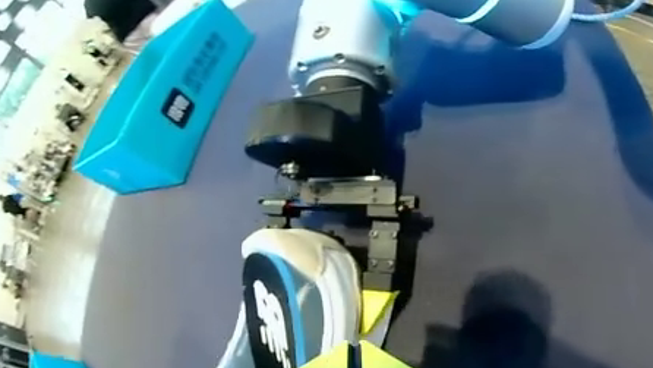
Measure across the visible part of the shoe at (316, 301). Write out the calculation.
Actual size ~ 7.5 cm
Edges: (245, 306), (360, 298)
Apparent size = sqrt((360 - 245)**2 + (306 - 298)**2) = 115 px
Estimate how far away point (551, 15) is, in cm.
16.3
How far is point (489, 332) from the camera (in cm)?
21.5
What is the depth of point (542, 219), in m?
0.229
